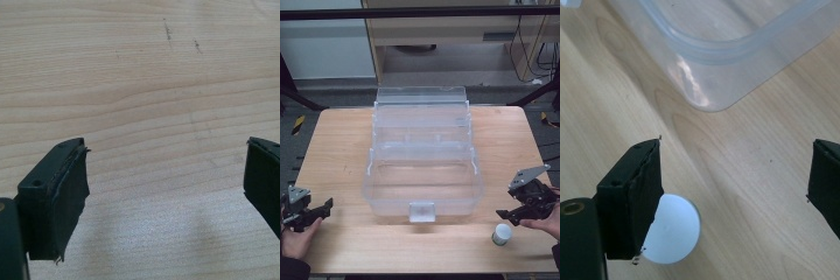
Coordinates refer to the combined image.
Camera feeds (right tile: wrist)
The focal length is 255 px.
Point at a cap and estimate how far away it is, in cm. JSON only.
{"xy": [671, 229], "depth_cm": 15.2}
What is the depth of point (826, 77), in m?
0.237
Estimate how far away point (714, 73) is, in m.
0.234
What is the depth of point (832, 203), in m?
0.087
